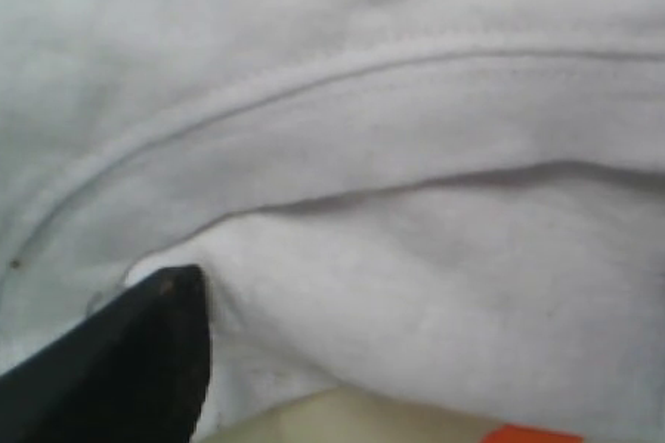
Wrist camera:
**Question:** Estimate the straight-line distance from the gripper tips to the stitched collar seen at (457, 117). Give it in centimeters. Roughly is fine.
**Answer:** 3 centimeters

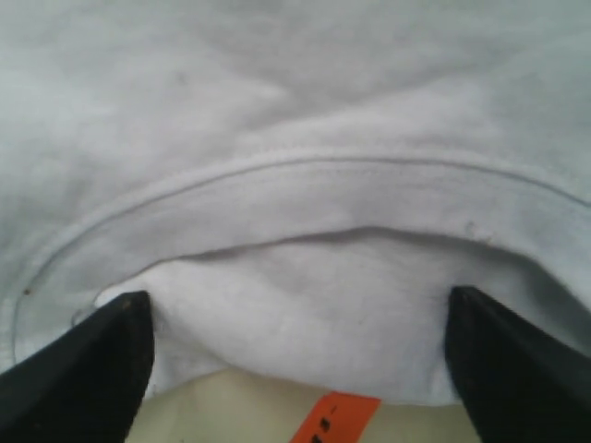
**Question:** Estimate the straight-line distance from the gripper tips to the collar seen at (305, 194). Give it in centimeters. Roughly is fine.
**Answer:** 4 centimeters

